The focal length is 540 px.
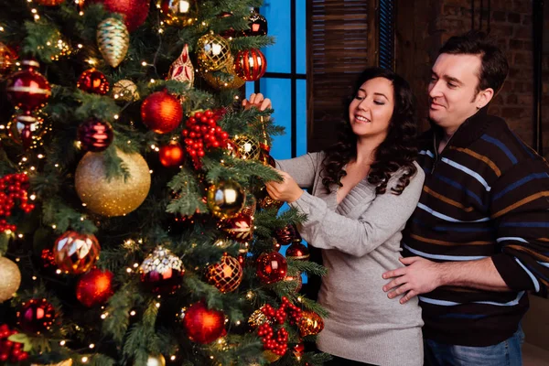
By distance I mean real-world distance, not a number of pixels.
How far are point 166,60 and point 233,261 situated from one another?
0.47 m

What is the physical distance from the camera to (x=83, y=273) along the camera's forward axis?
3.34 ft

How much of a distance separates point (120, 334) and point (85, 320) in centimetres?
17

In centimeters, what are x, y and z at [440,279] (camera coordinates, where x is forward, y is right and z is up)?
(162, 50, -29)

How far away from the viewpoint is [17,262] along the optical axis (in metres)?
1.07

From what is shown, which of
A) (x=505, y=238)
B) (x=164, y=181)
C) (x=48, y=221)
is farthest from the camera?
(x=505, y=238)

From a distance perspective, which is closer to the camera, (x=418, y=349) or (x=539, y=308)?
(x=418, y=349)

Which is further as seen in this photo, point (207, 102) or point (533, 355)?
point (533, 355)

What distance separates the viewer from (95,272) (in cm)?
101

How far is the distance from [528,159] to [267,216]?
0.81 m

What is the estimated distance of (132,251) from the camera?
1.07 meters

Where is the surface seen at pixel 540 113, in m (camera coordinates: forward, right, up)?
(3.48, 1.71, 0.45)

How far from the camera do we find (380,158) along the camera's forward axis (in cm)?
172

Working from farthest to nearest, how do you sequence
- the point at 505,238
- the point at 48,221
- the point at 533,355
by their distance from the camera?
1. the point at 533,355
2. the point at 505,238
3. the point at 48,221

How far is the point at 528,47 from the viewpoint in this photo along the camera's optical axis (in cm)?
352

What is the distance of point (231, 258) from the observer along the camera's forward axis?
46.0 inches

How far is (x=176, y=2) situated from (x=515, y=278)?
3.92 feet

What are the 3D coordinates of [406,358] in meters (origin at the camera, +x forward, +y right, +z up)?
(1.56, 0.38, -0.50)

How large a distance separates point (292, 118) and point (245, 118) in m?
1.82

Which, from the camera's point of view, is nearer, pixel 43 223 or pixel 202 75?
pixel 43 223

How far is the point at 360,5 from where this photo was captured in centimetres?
282

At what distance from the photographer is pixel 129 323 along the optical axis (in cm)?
112

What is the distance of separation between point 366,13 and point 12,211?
7.45 feet
